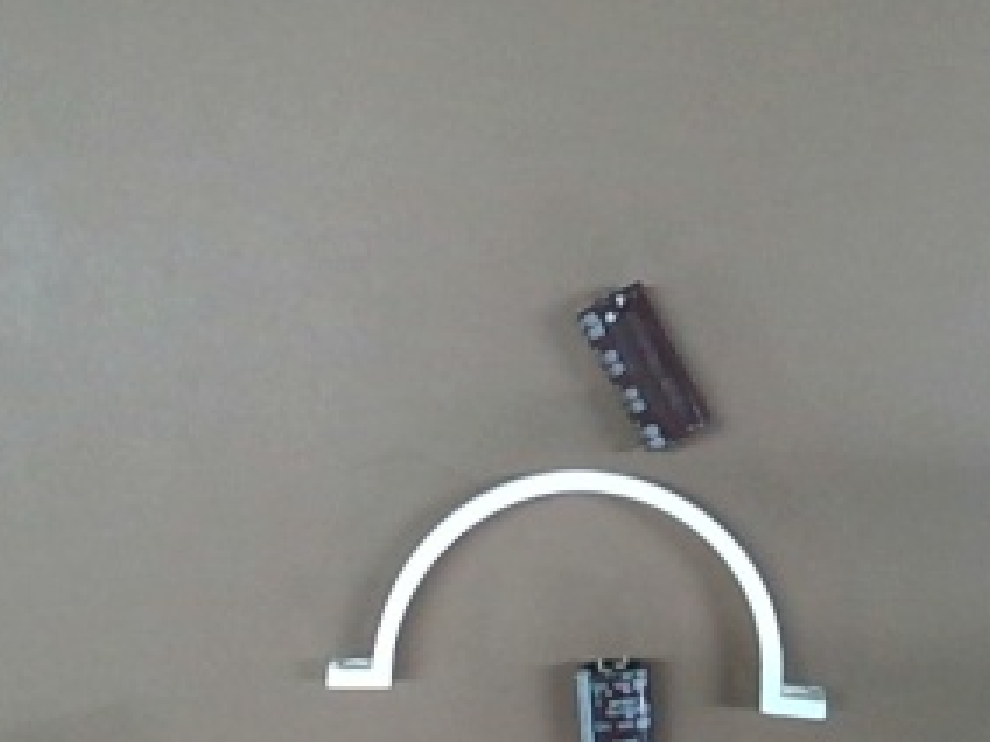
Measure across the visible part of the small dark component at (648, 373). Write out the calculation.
Real size ≈ 6.3 cm
Edge pixels: (605, 293), (682, 438)
Size in the image = √((682 - 605)² + (438 - 293)²) = 164 px
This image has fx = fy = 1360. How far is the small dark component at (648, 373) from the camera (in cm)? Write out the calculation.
Distance from the camera = focal length · real size / size in the image = 1360 · 6.3 / 164 = 52.2 cm
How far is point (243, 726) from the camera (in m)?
0.566
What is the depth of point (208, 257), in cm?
54.7
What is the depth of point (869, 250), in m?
0.542
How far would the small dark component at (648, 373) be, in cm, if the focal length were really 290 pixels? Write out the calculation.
Distance from the camera = focal length · real size / size in the image = 290 · 6.3 / 164 = 11.1 cm
